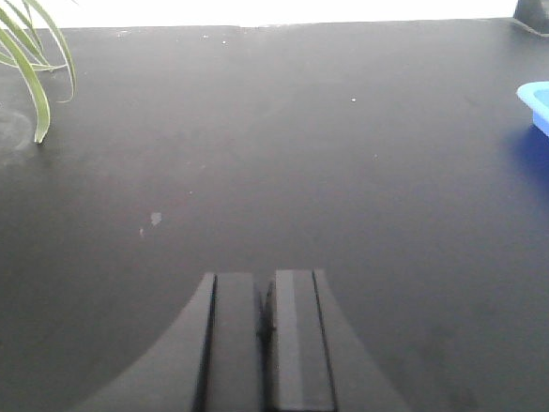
(1) I want to know how far the point at x=42, y=288 is from the camera. Use a full sentence.
Solution: As far as I can tell, the point at x=42, y=288 is 29.7cm from the camera.
(2) From this vantage point, how far off is the point at x=366, y=198? Use a full sentence.
Solution: The camera's distance to the point at x=366, y=198 comes out to 37.5cm.
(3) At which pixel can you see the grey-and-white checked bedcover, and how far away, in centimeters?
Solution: I can't answer that: there isn't a grey-and-white checked bedcover in the photo.
(4) Give the depth of the tabletop @ x=256, y=150 relative to the camera. Use a full sentence.
Solution: The range from the camera to the tabletop @ x=256, y=150 is 43.7cm.
